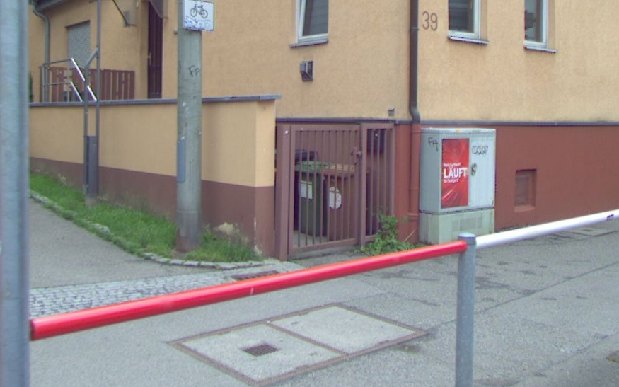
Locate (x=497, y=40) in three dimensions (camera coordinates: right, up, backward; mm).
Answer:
(2598, 2044, -9784)

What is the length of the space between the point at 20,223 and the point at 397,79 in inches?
194

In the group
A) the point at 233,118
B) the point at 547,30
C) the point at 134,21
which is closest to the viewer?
the point at 233,118

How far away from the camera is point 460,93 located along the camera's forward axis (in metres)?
9.34

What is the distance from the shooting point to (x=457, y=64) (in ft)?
30.4

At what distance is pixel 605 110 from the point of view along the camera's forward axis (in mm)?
11755

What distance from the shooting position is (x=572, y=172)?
442 inches

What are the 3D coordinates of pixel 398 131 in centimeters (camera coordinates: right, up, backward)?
(108, 73, -860)

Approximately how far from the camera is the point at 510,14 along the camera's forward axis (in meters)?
9.95

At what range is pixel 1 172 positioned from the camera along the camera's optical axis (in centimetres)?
1210

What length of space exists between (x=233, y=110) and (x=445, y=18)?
3.23 metres

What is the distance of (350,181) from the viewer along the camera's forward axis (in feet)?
28.1

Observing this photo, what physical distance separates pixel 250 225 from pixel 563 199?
5736mm

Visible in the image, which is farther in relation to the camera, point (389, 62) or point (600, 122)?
point (600, 122)

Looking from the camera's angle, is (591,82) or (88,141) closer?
(88,141)

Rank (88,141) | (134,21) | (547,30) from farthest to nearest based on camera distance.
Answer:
1. (134,21)
2. (547,30)
3. (88,141)

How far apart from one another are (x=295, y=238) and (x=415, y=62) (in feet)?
8.38

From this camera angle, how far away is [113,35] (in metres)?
14.7

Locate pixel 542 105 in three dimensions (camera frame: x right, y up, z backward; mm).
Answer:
(3428, 1260, -10591)

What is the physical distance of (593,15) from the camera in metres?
11.6

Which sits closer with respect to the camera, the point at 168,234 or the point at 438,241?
the point at 168,234

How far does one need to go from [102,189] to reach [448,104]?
5.08 m

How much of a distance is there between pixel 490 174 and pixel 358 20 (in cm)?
257
